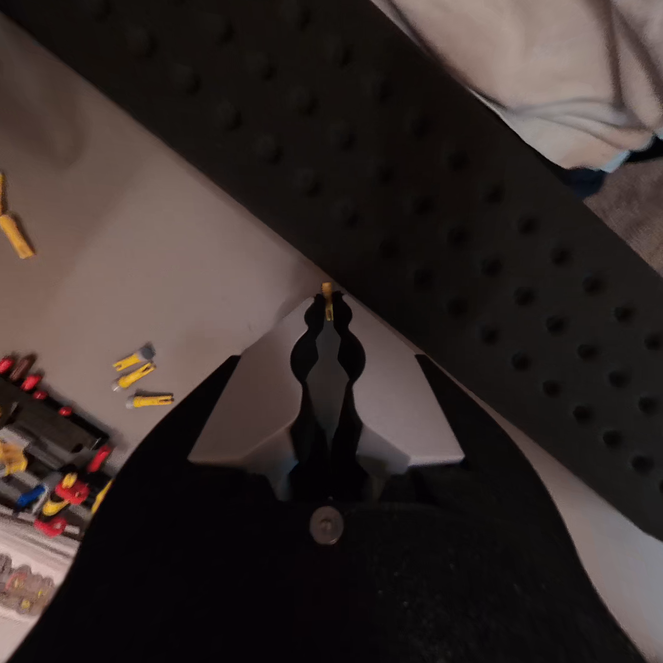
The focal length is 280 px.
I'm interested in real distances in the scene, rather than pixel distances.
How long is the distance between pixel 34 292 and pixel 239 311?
0.366ft

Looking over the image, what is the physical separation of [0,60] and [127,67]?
7.6 centimetres

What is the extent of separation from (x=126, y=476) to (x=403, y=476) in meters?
0.061

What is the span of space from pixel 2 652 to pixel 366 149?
36.8 cm

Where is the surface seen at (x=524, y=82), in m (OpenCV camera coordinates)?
(0.104, -0.134, 0.150)

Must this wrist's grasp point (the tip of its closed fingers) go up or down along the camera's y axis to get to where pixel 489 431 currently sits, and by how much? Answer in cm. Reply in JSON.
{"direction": "down", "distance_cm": 4.0}

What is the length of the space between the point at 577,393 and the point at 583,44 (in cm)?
17.6

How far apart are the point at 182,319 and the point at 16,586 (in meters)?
0.199

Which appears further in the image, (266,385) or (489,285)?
(489,285)

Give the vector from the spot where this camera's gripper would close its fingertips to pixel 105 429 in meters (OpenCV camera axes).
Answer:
(-0.134, 0.073, 0.012)

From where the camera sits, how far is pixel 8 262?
5.85 inches

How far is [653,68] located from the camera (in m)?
0.143

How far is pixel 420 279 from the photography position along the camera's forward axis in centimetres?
13.1

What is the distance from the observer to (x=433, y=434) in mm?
70

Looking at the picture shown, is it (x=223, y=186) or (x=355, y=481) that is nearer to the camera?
(x=223, y=186)

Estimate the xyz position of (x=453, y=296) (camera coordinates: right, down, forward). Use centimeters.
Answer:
(5.8, -1.7, 13.2)

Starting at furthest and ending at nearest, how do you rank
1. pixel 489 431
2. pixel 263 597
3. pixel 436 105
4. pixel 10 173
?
pixel 10 173
pixel 436 105
pixel 489 431
pixel 263 597

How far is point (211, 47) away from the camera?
11.4cm

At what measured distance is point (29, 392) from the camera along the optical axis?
155 millimetres

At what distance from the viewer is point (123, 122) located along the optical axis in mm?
137

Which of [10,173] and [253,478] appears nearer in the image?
[253,478]

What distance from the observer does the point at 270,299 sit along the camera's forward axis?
15.2cm

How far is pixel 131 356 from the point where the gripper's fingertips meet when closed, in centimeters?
11.4

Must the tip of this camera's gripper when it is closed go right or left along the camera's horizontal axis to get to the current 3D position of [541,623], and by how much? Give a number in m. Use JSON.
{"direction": "right", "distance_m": 0.030}

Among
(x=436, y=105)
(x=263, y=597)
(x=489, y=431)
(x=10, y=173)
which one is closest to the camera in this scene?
(x=263, y=597)

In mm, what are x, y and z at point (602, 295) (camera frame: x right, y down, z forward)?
(127, -17, 130)

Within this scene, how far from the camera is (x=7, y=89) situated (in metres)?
0.134
